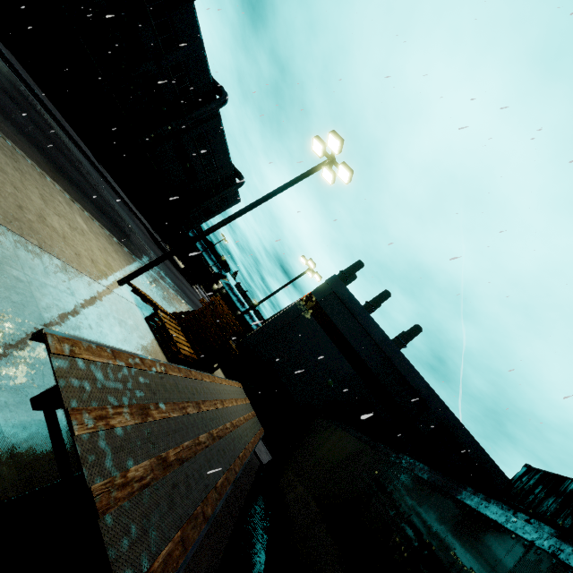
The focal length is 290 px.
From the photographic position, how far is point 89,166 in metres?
24.2

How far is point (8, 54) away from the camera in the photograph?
19609mm

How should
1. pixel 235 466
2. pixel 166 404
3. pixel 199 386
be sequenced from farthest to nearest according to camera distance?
pixel 199 386 → pixel 235 466 → pixel 166 404

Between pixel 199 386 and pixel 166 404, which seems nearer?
pixel 166 404

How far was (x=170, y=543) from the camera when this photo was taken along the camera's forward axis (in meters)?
2.36

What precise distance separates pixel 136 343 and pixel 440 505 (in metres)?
8.04

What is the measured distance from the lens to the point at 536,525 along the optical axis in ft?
7.32

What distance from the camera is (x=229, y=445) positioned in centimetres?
557

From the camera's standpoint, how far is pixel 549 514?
741 cm

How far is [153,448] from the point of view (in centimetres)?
290

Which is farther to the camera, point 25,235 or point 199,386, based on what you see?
point 25,235

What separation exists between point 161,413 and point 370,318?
19.1 metres

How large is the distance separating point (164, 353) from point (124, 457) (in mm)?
8337

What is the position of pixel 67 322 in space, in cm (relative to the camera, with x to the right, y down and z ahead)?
(-432, 72, 566)

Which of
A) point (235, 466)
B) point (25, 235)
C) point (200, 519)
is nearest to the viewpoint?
point (200, 519)

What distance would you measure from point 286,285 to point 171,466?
63.3ft

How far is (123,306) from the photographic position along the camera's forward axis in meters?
9.27

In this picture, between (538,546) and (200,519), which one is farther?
(200,519)

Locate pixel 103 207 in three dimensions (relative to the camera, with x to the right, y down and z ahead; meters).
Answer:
(-11.81, -5.11, 18.48)

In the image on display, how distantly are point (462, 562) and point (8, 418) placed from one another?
477cm

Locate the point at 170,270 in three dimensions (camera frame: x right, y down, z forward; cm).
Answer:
(-1310, -177, 3238)

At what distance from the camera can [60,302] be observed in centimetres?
589

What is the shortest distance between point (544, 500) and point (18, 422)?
1200 centimetres
